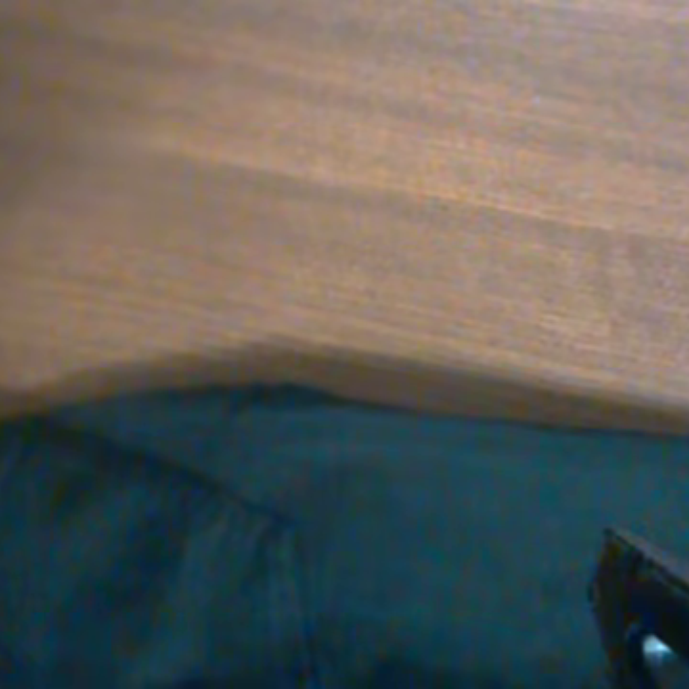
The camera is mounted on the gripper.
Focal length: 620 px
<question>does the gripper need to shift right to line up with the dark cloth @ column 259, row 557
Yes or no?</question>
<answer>no</answer>
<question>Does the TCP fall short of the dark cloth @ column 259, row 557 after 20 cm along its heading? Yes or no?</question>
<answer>no</answer>
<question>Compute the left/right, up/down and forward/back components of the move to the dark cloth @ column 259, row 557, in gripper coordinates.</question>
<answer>1.5 cm left, 12.5 cm down, 12.7 cm forward</answer>
